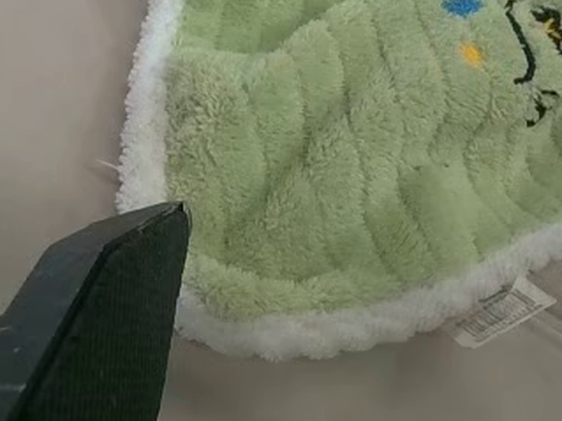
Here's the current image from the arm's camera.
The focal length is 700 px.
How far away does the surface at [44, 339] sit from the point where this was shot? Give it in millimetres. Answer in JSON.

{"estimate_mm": 65}

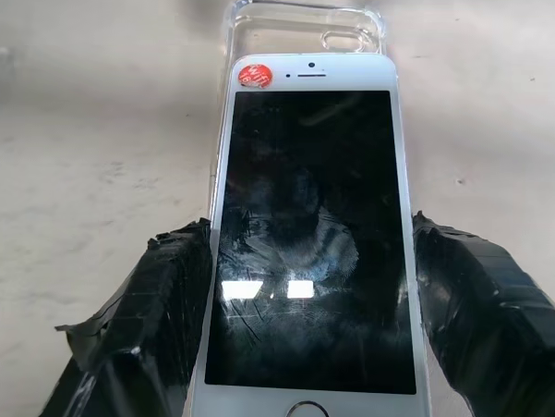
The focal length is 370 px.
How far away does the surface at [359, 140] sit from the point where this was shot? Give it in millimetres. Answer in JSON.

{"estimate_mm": 108}

